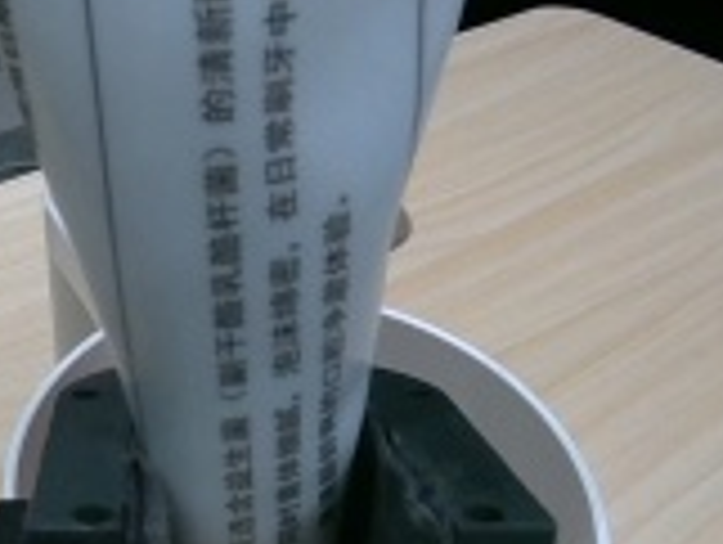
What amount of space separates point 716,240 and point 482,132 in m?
0.099

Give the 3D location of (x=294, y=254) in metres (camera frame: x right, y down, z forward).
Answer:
(-0.005, -0.001, 0.069)

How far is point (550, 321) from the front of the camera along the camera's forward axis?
0.324 m

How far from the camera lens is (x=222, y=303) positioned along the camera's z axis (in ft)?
0.230

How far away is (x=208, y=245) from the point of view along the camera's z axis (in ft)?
0.220

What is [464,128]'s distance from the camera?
16.75 inches

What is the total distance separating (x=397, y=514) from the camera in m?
0.082

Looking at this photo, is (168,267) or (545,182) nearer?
(168,267)

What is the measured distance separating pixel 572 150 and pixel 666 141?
0.148 ft

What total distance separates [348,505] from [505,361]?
0.216m

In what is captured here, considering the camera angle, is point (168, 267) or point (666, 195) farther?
point (666, 195)

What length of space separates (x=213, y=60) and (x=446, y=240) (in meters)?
0.297

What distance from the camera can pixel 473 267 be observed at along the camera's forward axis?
0.342 meters

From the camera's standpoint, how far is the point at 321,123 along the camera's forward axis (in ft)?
0.210

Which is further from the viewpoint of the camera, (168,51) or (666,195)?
(666,195)

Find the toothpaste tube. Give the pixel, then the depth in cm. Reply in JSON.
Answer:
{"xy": [235, 245], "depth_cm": 6.7}

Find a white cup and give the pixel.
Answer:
(541, 456)

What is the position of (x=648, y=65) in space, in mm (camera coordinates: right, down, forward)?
(131, -95, 506)

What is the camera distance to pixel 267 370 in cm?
7.4
